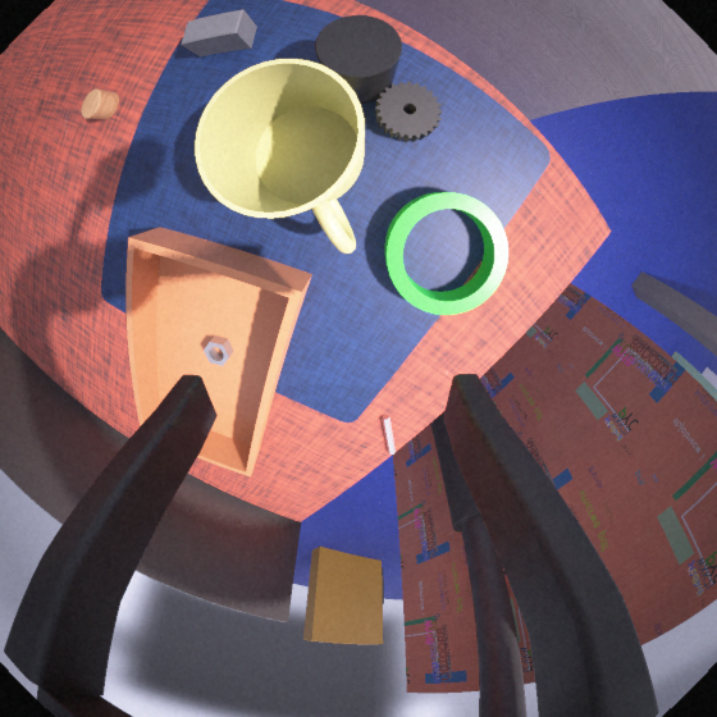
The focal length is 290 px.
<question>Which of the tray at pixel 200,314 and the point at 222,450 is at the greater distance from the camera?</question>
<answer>The point at 222,450.</answer>
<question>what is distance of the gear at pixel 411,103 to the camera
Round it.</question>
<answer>15 cm.</answer>
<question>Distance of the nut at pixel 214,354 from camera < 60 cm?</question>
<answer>Yes.</answer>
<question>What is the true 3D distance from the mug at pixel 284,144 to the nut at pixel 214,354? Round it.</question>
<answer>21 cm.</answer>
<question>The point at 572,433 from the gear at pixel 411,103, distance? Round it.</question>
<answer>50 cm.</answer>
